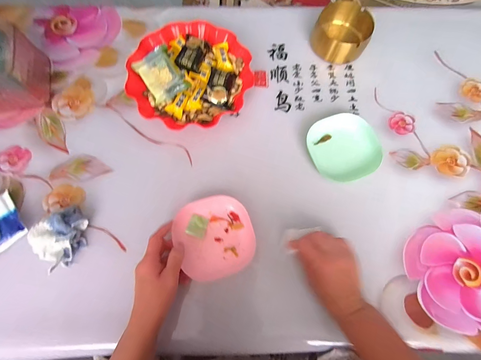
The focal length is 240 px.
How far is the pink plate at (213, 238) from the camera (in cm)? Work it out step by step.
Edges: (200, 199), (225, 277)
Real size ≈ 13.7 cm
Size in pixels = √((225 - 200)² + (277 - 199)²) = 82 px
Distance = focal length · real size / size in pixels = 240 · 13.7 / 82 = 40.1 cm
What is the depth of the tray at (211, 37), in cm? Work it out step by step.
Edges: (125, 80), (255, 80)
Real size ≈ 25.5 cm
Size in pixels = 255 - 125 = 130 px
Distance = focal length · real size / size in pixels = 240 · 25.5 / 130 = 47.1 cm
